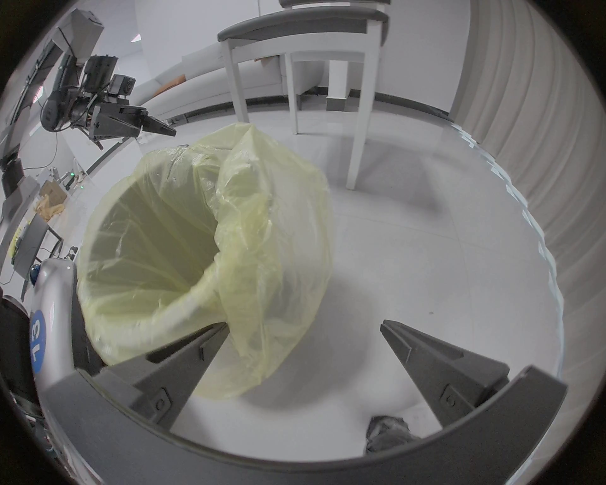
[request] Which of the two, the spot at pixel (x=351, y=362) or the spot at pixel (x=327, y=296), is further from the camera?
[reply] the spot at pixel (x=327, y=296)
[request] Which of the two, the spot at pixel (x=447, y=314) or the spot at pixel (x=332, y=144), is further from the camera?
[reply] the spot at pixel (x=332, y=144)
[request] Which of the two, the spot at pixel (x=364, y=165) or the spot at pixel (x=341, y=115), is further from the camera?
[reply] the spot at pixel (x=341, y=115)
[request] How far off is the spot at pixel (x=368, y=341) from whoever took this picture?
[reply] 251mm
[request] Estimate the real-world distance between the spot at pixel (x=332, y=144) and the spot at pixel (x=368, y=341).
[reply] 721mm
